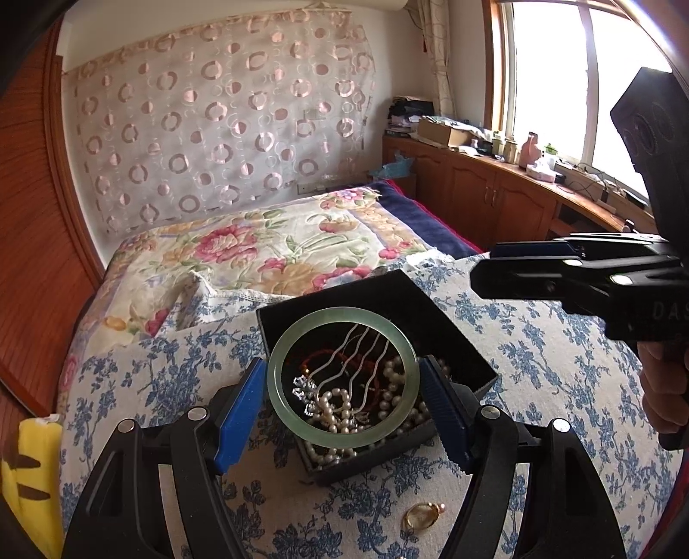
Out of the open black jewelry box at (452, 340) and the point at (441, 507), which is closer in?
The point at (441, 507)

So how far is the gold pendant at (420, 514) from the point at (231, 319)? Round it.
10 inches

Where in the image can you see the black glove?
I don't see the black glove anywhere in the frame.

the blue-flowered cloth at (538, 344) further than 4 inches from cam
Write 1 for yes and 0 for no.
1

